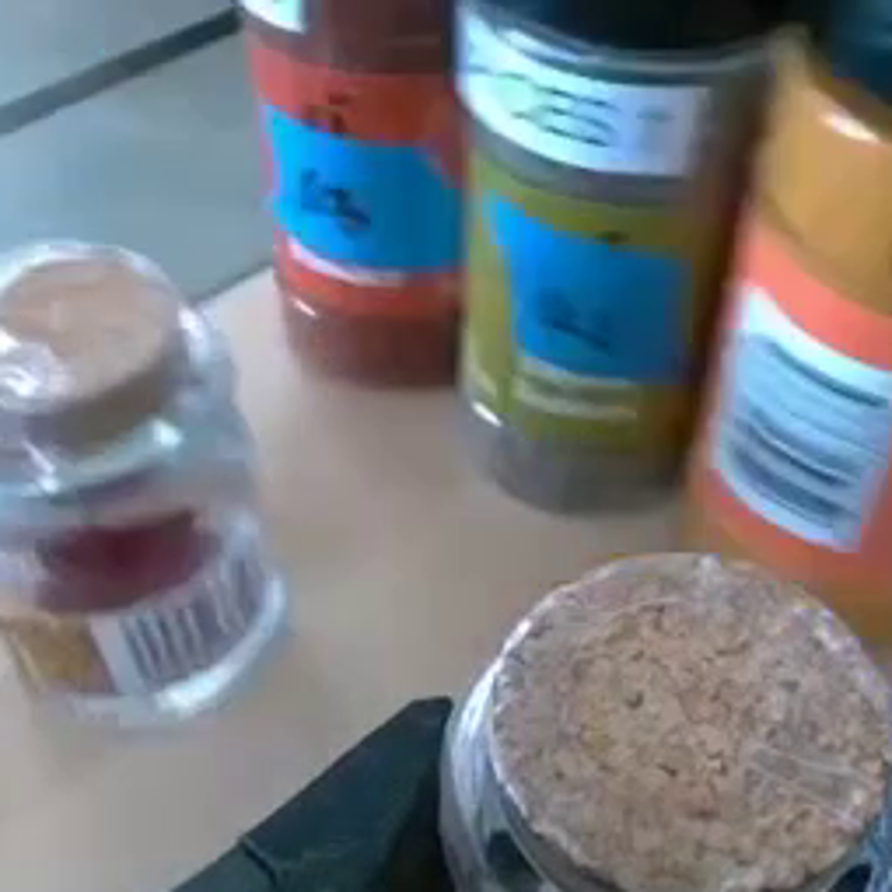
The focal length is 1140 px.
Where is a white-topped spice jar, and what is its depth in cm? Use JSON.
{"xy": [75, 418], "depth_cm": 12.7}
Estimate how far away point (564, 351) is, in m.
0.169
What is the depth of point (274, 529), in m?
0.190
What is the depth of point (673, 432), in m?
0.184
